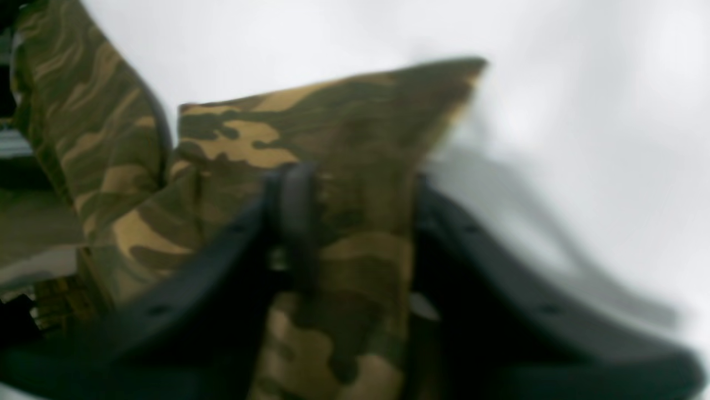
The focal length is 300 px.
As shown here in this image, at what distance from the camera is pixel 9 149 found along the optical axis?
668 millimetres

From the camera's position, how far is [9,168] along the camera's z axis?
700mm

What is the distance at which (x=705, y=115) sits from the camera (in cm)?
7.9

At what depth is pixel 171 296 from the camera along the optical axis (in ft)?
0.202

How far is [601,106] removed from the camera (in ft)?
0.297
